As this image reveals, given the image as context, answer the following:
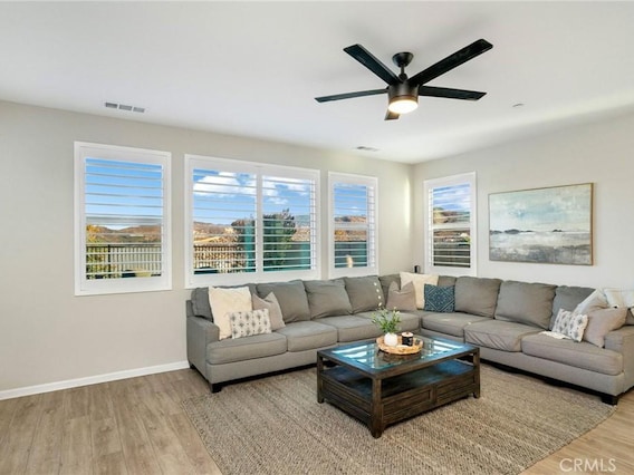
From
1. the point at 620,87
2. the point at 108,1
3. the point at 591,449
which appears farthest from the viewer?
the point at 620,87

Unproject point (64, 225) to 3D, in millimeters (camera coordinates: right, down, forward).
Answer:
(-2518, -116, 3884)

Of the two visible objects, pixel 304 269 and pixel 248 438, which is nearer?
pixel 248 438

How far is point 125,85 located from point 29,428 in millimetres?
2845

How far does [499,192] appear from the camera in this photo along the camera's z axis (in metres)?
5.24

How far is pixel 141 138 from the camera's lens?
427 centimetres

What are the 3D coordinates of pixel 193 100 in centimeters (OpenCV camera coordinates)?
(-116, -128, 364)

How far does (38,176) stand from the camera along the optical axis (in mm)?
3786

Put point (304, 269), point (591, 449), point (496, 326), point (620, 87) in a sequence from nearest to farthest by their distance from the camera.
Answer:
point (591, 449) < point (620, 87) < point (496, 326) < point (304, 269)

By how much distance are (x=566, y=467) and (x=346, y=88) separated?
318 centimetres

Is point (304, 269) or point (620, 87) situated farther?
point (304, 269)

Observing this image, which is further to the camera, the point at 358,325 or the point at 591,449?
the point at 358,325

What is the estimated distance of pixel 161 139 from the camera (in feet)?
14.4

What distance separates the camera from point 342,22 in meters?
2.34

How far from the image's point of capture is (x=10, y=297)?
366cm

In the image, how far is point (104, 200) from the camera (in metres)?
4.07

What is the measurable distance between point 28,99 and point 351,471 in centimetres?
415

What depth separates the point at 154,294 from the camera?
4.31 meters

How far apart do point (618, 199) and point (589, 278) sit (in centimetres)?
92

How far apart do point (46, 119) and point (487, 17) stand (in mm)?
3973

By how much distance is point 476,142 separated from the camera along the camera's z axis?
5.12 metres

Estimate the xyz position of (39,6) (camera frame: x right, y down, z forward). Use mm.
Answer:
(-1560, -1303, 2195)

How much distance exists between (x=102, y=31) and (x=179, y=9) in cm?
61
